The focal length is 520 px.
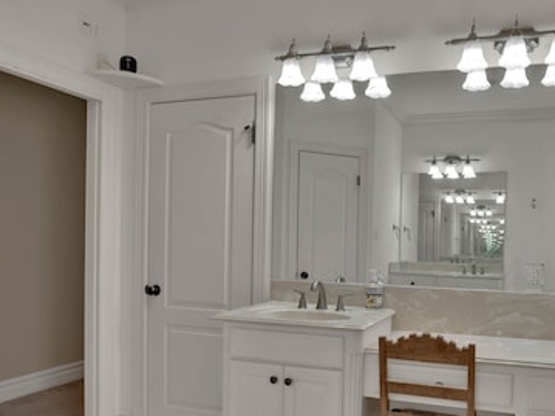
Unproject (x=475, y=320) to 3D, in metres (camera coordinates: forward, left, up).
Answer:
(2.47, -0.99, -0.56)

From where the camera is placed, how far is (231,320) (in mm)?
2429

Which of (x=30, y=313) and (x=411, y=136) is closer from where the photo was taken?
(x=411, y=136)

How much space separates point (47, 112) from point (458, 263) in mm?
3424

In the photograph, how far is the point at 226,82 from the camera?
3.15 m

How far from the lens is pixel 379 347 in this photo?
2.02 meters

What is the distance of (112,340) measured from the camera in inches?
130

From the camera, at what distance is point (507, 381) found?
6.34 feet

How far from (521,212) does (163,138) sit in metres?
2.10

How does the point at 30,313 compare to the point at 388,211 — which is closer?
the point at 388,211

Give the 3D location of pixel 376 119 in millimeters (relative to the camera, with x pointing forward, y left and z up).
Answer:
(2846, -542, 475)

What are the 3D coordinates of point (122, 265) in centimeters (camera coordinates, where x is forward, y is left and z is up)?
(338, 93, -36)

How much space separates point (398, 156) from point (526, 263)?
0.87 m

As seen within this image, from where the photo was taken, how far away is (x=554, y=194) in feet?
7.89

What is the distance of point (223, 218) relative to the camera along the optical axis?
122 inches

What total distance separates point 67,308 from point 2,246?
2.50ft

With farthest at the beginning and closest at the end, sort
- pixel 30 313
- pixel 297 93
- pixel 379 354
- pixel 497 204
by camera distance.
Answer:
1. pixel 30 313
2. pixel 297 93
3. pixel 497 204
4. pixel 379 354

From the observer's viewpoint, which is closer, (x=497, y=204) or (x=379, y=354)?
(x=379, y=354)

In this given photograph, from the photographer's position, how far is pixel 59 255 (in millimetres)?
4576

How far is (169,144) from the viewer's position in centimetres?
330

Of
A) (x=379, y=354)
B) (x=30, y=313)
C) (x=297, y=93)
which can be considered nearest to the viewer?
(x=379, y=354)

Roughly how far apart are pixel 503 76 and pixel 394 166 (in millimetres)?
693

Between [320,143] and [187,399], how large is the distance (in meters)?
1.71
